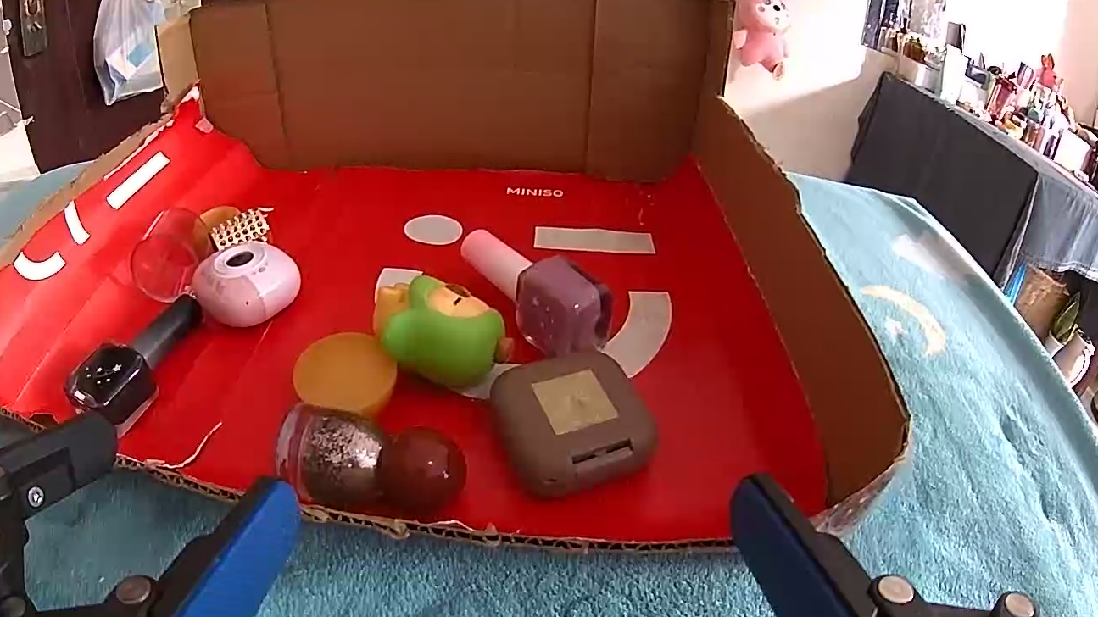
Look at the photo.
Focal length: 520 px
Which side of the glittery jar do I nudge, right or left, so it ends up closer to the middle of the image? Left.
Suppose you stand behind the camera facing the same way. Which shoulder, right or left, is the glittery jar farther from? Right.
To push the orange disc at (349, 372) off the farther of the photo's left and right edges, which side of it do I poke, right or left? Left.
